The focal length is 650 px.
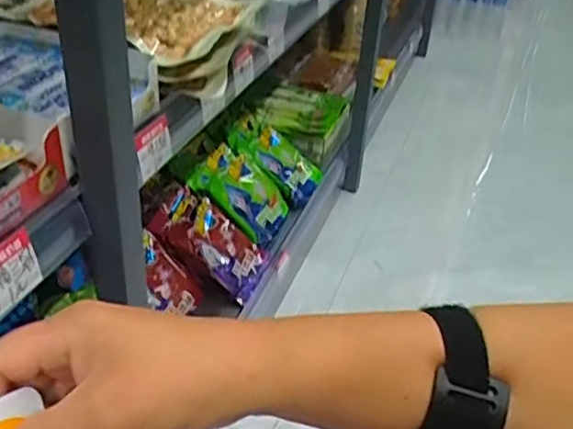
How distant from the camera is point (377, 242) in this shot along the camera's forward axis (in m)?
1.25

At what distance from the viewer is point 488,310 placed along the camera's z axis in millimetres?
328

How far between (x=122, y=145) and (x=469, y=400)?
0.28 meters

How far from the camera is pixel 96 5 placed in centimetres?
37.7

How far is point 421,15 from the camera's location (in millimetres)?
1740

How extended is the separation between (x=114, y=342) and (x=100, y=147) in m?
0.19

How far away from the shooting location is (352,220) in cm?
126.5

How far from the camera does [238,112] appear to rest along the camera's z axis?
117.8 centimetres

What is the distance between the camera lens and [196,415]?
10.83 inches

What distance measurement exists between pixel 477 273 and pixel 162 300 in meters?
0.60

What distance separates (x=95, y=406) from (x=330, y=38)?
1363 mm

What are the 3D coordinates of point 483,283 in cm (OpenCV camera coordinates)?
(36.1, 12.6, 119.4)

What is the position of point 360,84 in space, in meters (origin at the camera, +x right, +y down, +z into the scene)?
(0.141, -0.247, 1.243)

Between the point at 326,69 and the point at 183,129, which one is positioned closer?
the point at 183,129

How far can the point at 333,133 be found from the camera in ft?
4.02

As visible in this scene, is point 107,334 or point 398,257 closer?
point 107,334

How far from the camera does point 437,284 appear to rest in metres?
1.15

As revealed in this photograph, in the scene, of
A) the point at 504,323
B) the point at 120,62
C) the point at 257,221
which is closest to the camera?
the point at 504,323

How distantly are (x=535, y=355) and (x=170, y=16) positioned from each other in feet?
1.40

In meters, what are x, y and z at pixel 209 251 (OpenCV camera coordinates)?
(-0.110, 0.052, 0.933)

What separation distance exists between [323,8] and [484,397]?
2.191ft

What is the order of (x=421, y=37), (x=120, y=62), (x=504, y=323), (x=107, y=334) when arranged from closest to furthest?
(x=107, y=334) → (x=504, y=323) → (x=120, y=62) → (x=421, y=37)

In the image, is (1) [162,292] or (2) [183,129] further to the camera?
(1) [162,292]
